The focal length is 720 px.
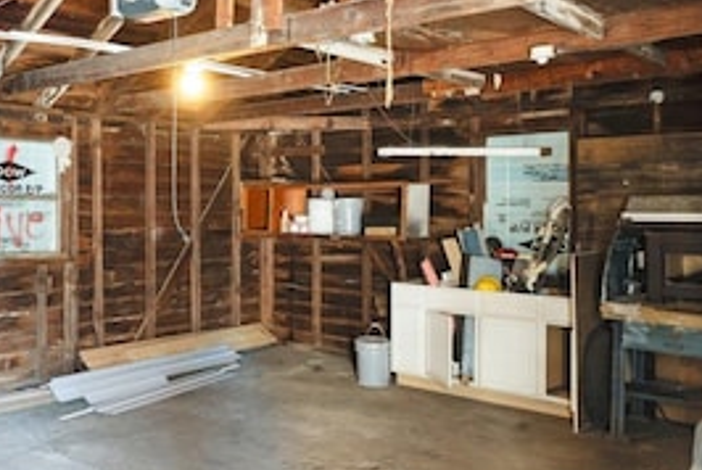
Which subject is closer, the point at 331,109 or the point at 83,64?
the point at 83,64

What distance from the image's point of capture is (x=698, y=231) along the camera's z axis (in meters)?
5.40

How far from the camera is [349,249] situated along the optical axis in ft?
25.0

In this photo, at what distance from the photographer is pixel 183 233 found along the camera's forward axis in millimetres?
7101

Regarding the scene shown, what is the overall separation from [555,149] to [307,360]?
2980mm

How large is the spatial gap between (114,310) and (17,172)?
163 cm

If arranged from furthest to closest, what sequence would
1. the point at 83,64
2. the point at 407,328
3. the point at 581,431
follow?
the point at 407,328 → the point at 581,431 → the point at 83,64

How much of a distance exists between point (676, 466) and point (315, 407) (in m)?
2.32

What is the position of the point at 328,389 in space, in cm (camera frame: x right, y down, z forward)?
(-24, 132, 632)

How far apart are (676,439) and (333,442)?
231 centimetres

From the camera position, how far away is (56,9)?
4.40 meters

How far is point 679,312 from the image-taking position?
17.1ft

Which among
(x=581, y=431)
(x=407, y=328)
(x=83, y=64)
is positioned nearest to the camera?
(x=83, y=64)

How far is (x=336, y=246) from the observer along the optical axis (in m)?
7.70

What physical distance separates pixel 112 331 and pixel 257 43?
3766mm

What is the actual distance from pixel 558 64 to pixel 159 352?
4.05m

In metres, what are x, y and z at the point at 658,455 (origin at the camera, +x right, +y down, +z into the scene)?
(1.83, 1.38, 5.15)

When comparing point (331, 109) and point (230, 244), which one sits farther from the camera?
point (230, 244)

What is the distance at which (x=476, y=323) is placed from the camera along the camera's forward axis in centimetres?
624

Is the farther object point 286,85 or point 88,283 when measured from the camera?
point 88,283

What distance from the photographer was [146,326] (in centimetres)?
676

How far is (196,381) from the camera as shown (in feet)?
20.4

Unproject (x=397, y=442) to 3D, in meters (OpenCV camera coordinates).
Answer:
(0.25, 1.38, 5.03)
